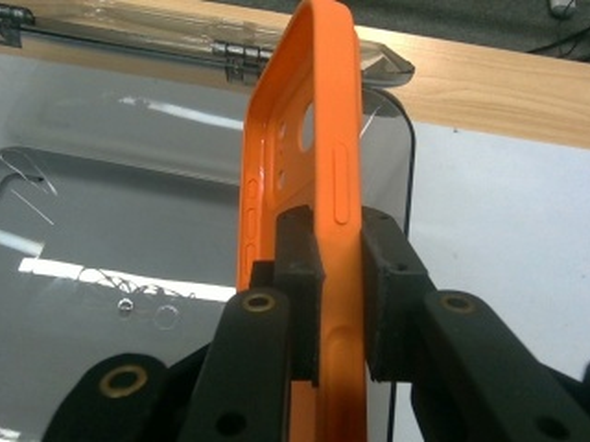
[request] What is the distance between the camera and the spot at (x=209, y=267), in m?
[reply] 0.220
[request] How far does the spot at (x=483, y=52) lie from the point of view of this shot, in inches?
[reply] 12.5
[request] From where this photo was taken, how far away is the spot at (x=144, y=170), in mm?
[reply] 239
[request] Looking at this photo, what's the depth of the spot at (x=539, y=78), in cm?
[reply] 31.1
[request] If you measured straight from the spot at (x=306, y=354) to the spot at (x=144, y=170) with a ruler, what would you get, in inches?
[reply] 7.7
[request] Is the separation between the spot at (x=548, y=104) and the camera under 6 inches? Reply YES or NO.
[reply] NO.
